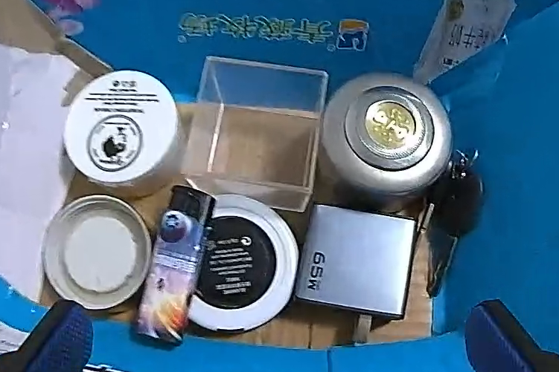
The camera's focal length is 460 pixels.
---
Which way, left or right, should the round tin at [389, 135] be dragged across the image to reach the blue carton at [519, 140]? right
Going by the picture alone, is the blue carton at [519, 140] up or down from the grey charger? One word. up
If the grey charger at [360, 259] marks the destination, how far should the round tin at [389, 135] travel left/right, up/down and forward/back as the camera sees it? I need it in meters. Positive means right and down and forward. -0.014, 0.063, 0.006
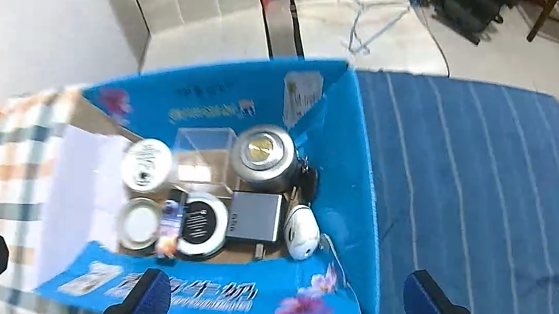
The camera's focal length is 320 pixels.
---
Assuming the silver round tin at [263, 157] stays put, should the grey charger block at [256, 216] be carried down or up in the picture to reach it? up
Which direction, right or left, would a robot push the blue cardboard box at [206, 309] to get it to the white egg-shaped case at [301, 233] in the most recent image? right
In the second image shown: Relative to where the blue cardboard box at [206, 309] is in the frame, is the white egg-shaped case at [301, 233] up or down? up
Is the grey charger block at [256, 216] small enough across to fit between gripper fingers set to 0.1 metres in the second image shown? yep
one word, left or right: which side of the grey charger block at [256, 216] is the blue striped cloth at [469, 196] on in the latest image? right
